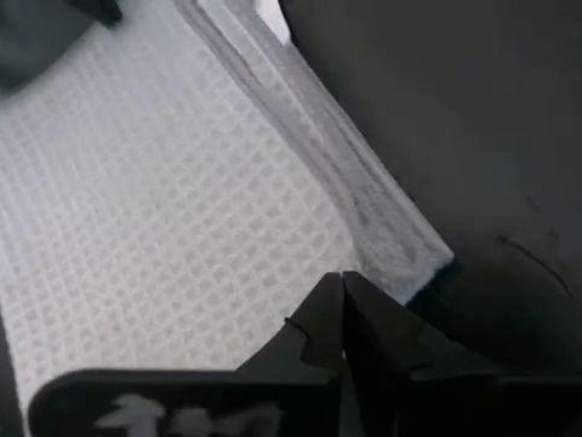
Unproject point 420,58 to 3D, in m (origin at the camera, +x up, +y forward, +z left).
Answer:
(0.057, 0.140, -0.046)

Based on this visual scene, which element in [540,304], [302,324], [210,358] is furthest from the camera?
[210,358]

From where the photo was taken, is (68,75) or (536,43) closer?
(536,43)

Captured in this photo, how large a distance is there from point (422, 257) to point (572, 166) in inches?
2.03

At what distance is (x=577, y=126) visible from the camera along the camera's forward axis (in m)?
0.115

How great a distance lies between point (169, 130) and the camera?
167 millimetres

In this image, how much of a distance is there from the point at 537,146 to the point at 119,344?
16.4 cm

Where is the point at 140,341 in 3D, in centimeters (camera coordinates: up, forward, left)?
(-4.7, 15.0, 5.8)

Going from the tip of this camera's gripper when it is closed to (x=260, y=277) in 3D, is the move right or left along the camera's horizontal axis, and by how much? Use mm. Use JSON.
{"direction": "left", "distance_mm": 24}

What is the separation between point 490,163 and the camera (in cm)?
12.5

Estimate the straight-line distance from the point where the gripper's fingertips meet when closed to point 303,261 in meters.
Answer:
0.026

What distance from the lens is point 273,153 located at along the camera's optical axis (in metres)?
0.145

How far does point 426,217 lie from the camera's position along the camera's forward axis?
0.423 ft

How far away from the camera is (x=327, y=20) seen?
0.520ft

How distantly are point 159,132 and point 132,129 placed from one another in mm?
16

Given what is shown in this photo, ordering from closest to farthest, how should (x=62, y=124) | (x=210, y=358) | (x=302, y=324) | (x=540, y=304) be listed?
(x=302, y=324) → (x=540, y=304) → (x=210, y=358) → (x=62, y=124)

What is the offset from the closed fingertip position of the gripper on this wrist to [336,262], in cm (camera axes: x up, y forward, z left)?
(0.5, 2.0, -0.2)

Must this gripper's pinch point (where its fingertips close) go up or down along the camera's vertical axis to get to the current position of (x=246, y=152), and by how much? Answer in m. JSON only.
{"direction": "up", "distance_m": 0.044}

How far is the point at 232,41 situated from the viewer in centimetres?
16.5

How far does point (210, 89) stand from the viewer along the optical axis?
16.2 centimetres

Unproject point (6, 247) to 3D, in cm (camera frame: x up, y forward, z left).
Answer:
(-1.4, 19.2, 13.8)

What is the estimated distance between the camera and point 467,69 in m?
0.132

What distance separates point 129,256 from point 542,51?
167 mm

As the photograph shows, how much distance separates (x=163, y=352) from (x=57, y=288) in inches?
2.53

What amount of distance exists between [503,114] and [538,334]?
2.70 inches

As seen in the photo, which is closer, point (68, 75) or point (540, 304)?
point (540, 304)

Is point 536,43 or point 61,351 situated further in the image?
point 61,351
